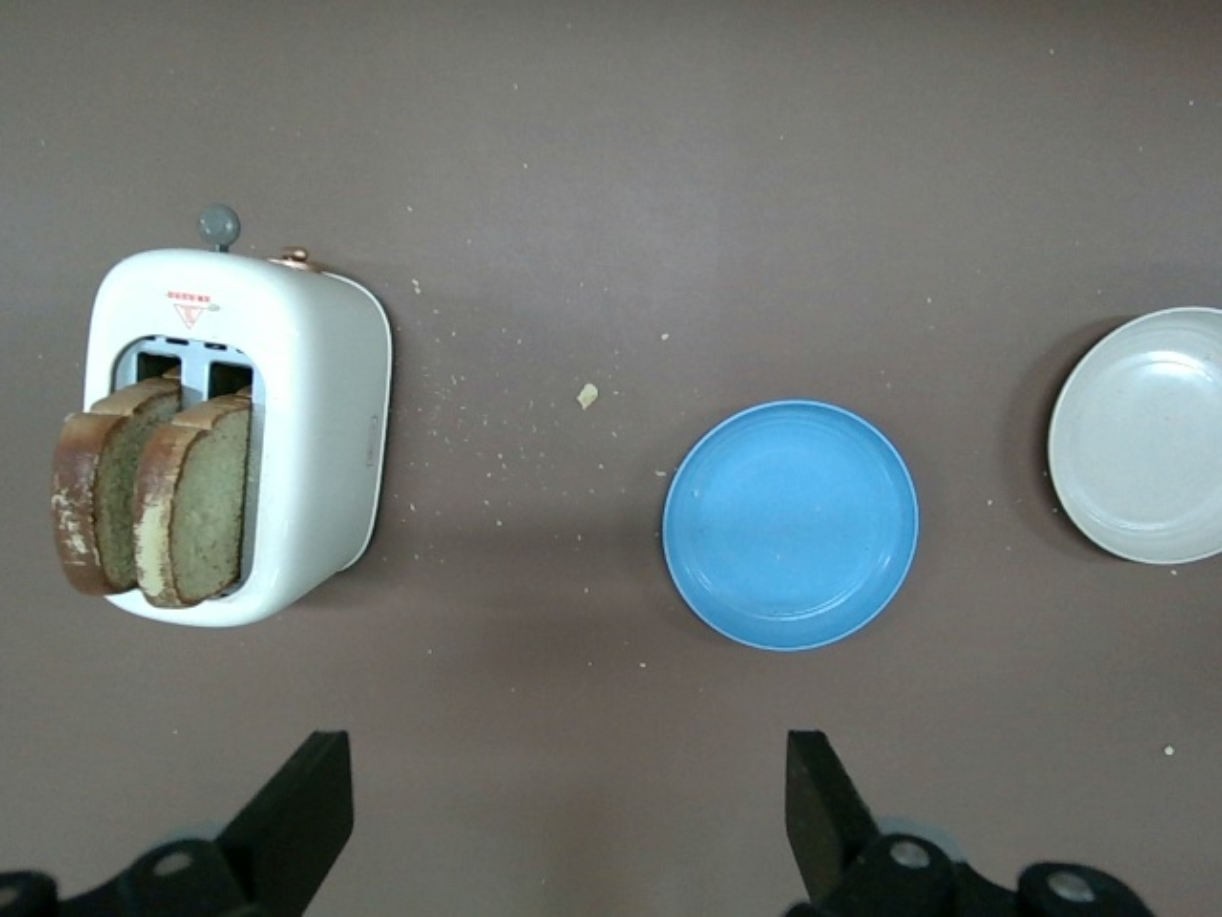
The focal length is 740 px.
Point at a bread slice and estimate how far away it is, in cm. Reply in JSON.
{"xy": [104, 438], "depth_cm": 36.1}
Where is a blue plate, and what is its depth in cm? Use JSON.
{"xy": [791, 505], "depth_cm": 58.9}
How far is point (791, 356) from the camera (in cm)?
57.7
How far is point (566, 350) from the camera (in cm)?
57.6
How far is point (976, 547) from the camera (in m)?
0.60
